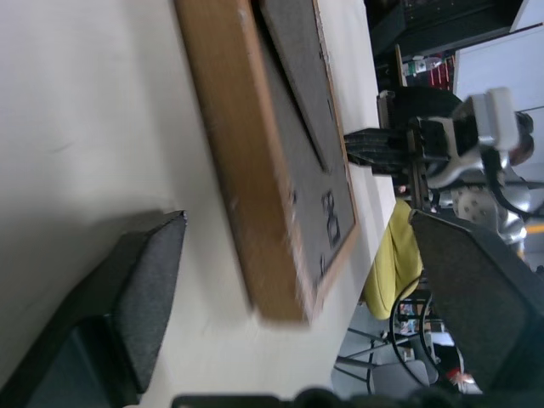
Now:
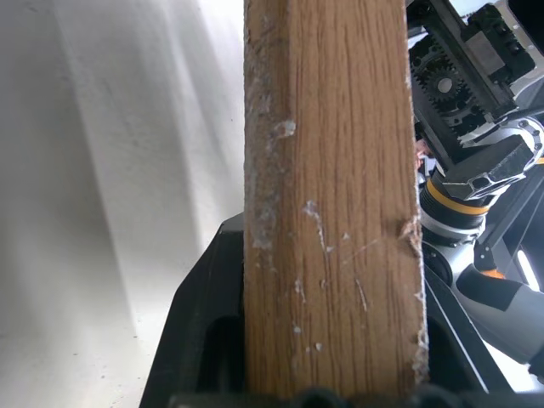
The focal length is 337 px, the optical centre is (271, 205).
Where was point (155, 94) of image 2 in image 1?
hidden
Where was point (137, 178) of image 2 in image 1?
hidden
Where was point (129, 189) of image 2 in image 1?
hidden
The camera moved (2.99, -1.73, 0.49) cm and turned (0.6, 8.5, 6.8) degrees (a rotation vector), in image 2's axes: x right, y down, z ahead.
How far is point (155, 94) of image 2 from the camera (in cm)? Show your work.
In image 1: hidden, so can't triangulate
Depth: about 18.8 cm
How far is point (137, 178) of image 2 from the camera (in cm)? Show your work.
In image 1: hidden, so can't triangulate
Depth: about 15.8 cm
